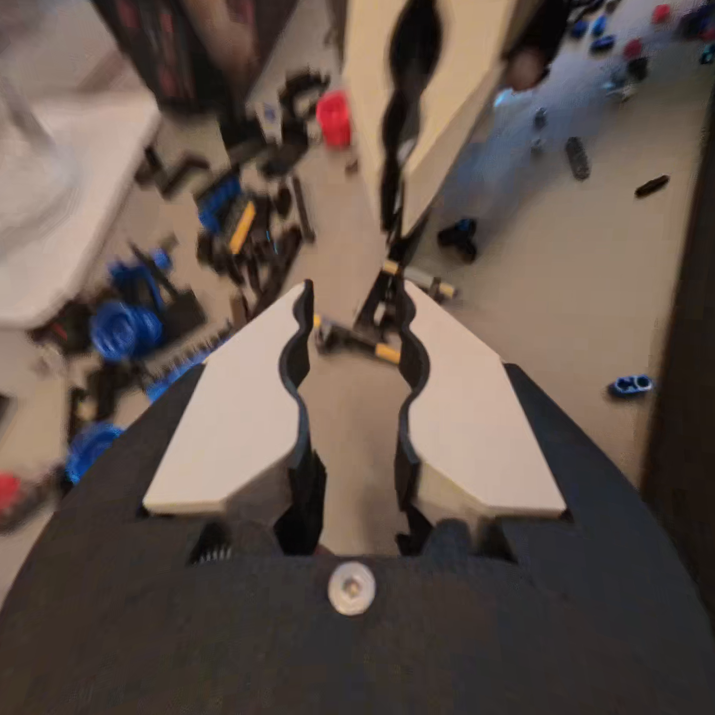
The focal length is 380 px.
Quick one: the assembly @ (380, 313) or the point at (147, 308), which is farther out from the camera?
The point at (147, 308)
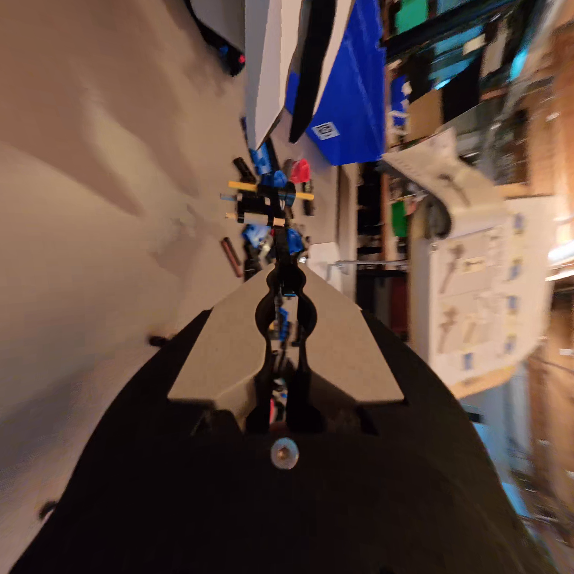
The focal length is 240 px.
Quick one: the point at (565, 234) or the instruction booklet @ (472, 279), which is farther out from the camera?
The point at (565, 234)
